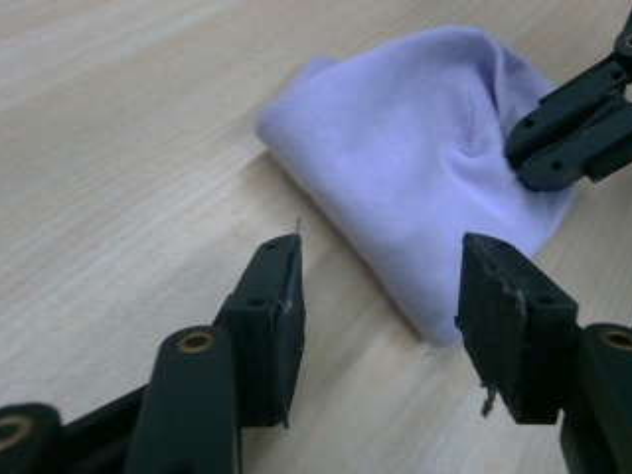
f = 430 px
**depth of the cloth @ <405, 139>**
131 mm

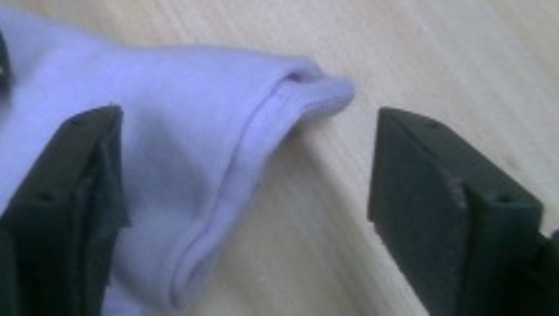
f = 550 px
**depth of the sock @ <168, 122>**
95 mm

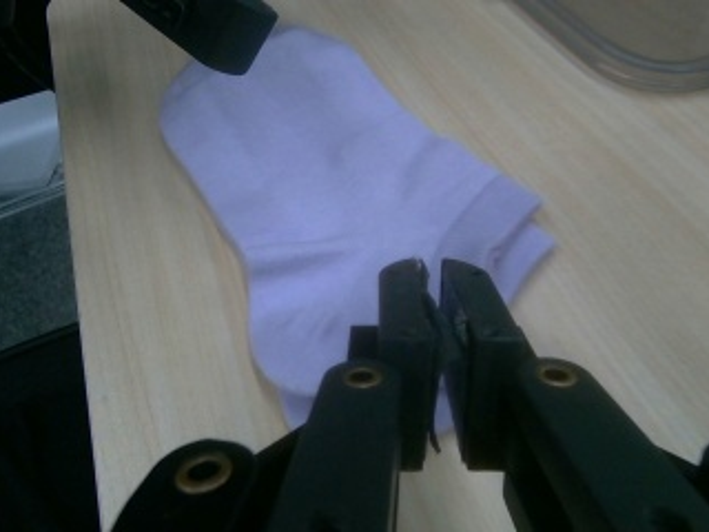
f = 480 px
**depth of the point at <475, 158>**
173 mm

